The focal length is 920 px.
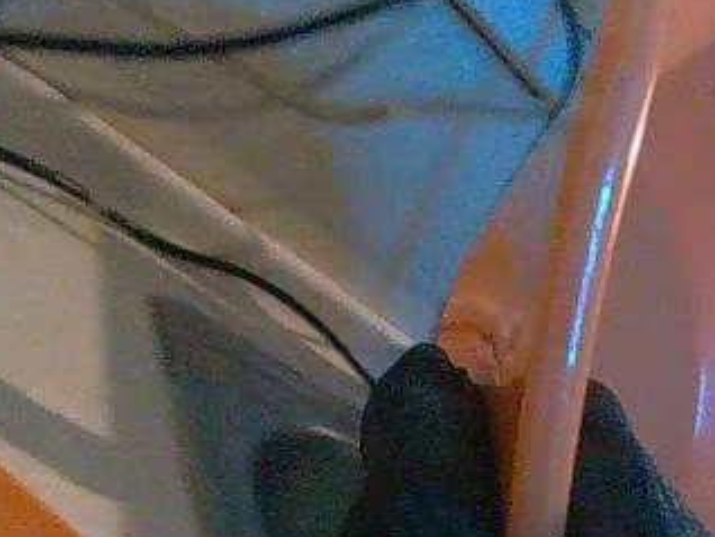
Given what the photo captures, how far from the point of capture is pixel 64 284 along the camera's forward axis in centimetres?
35.1

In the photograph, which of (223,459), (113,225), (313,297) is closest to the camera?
(223,459)

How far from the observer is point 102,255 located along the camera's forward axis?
393 millimetres

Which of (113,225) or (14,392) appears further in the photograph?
(113,225)

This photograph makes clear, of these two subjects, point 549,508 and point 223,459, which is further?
point 223,459

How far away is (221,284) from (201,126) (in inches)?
3.14

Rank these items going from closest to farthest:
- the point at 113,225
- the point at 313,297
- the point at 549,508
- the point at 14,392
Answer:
the point at 549,508 < the point at 14,392 < the point at 113,225 < the point at 313,297

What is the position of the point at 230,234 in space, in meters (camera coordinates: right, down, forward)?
(-0.066, -0.016, 0.484)

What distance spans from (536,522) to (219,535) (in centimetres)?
24.1

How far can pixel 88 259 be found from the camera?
38.0 cm

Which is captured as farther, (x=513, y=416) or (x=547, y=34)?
(x=547, y=34)

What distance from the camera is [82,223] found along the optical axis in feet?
1.316

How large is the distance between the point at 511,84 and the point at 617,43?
425mm

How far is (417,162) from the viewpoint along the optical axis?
19.89 inches

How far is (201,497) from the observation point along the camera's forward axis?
11.83 inches

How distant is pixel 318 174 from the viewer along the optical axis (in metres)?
0.490

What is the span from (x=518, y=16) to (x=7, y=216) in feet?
0.850

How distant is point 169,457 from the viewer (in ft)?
1.006

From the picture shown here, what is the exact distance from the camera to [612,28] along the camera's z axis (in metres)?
0.074

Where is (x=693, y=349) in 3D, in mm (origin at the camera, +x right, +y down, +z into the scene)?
(68, 16, 179)

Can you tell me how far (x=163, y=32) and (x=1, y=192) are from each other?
0.111 metres

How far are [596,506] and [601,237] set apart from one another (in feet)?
0.066

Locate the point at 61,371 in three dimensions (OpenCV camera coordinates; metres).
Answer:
(-0.097, 0.035, 0.302)
